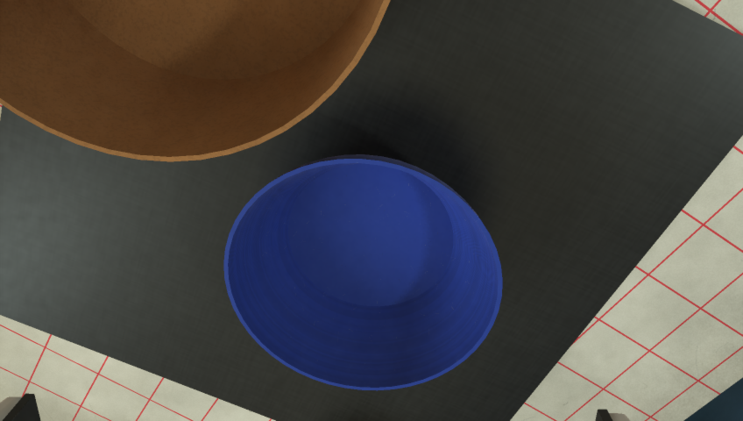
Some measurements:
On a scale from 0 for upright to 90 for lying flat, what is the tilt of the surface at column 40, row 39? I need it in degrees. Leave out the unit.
8

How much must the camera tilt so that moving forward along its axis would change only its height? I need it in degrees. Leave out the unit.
29

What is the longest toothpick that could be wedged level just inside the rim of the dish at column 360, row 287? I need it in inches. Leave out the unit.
5.6

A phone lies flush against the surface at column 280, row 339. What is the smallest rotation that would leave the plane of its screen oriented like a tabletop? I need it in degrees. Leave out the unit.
72

